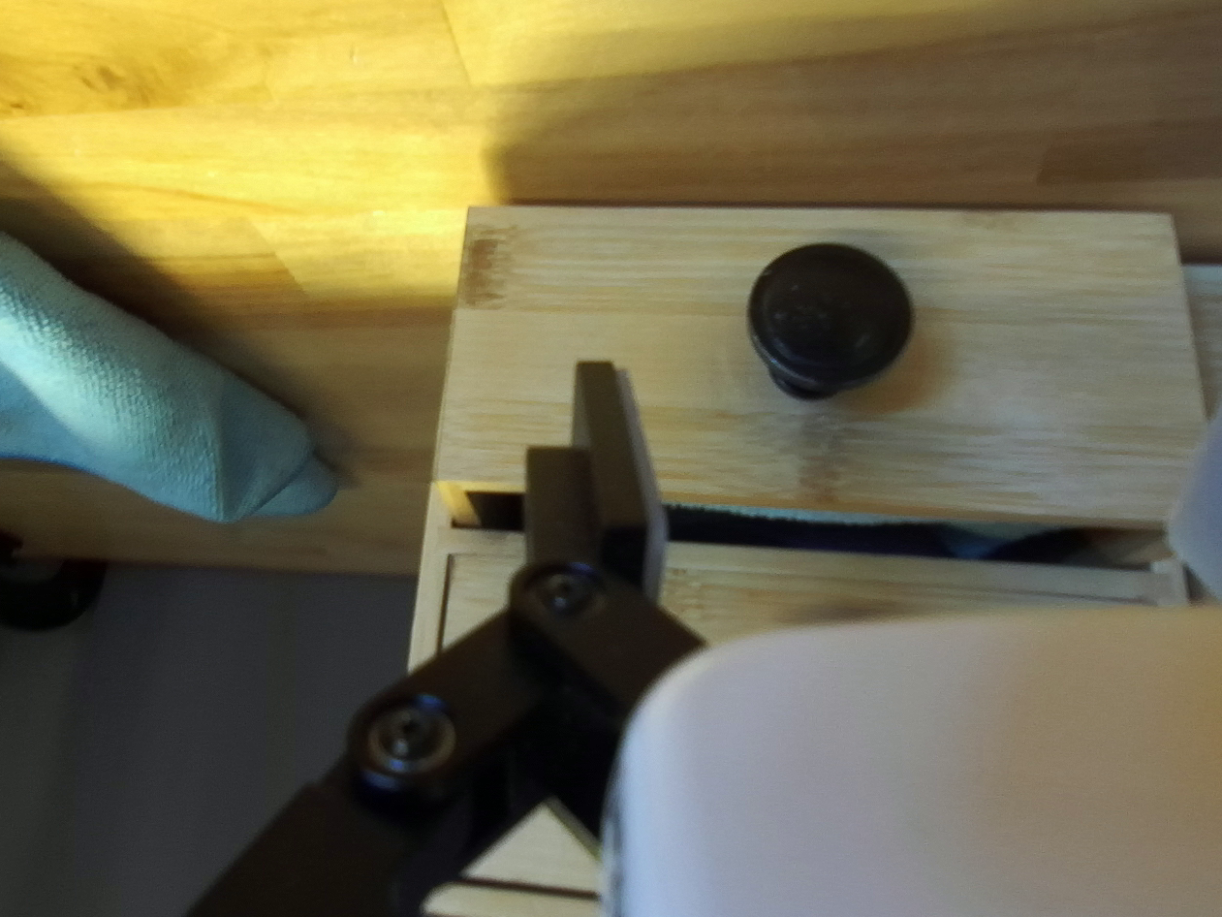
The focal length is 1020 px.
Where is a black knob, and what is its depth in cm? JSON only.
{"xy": [828, 319], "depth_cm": 19.4}
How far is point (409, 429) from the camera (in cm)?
41.8
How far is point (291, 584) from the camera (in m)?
0.724
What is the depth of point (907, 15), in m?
0.188
